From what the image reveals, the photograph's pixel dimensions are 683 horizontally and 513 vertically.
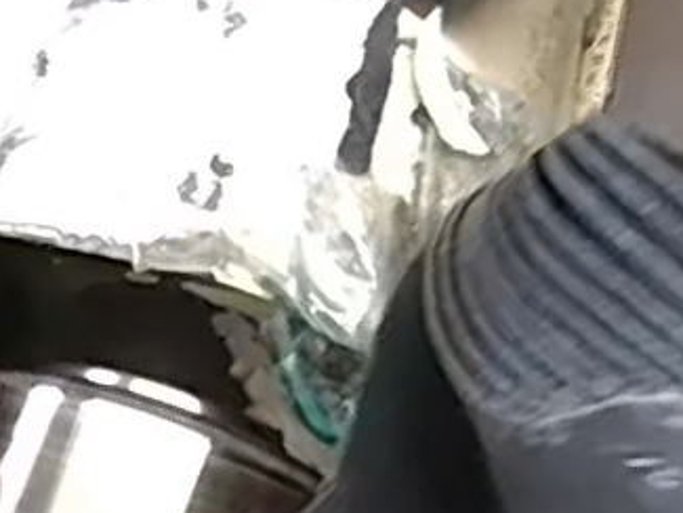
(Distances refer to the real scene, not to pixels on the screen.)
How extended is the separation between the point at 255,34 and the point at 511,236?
0.105 m

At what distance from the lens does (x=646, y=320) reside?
0.155 m

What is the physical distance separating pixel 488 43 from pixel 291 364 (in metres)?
0.089

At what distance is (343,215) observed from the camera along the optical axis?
243mm

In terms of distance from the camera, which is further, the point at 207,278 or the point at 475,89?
the point at 475,89

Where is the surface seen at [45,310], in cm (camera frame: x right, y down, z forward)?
(-6.0, 1.1, 27.2)

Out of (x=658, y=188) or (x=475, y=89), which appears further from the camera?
(x=475, y=89)

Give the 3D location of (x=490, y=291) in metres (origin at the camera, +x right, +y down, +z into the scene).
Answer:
(0.019, 0.004, 0.168)

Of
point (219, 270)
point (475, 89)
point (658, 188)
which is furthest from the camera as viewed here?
point (475, 89)

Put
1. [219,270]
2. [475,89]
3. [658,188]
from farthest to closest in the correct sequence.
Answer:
1. [475,89]
2. [219,270]
3. [658,188]

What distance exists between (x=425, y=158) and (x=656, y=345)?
108 mm

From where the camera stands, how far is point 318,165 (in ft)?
0.805

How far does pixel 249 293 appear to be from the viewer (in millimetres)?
236

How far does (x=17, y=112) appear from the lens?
10.03 inches

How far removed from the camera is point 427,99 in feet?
0.848

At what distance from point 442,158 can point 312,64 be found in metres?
0.031

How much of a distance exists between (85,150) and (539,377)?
0.405 feet

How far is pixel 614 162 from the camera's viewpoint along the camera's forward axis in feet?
0.543

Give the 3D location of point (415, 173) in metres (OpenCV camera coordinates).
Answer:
(0.014, -0.016, 0.253)

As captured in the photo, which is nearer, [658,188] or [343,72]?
[658,188]

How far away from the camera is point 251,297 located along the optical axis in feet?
0.775

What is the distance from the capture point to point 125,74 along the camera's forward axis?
258 millimetres
